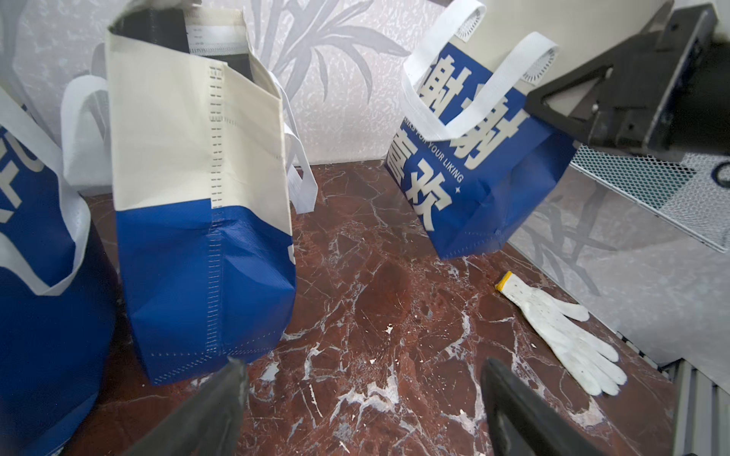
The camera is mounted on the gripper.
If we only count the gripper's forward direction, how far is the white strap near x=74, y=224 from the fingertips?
10.5 centimetres
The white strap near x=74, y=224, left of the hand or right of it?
Left
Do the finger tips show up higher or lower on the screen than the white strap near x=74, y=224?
Lower
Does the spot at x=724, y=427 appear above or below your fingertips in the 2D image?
Below
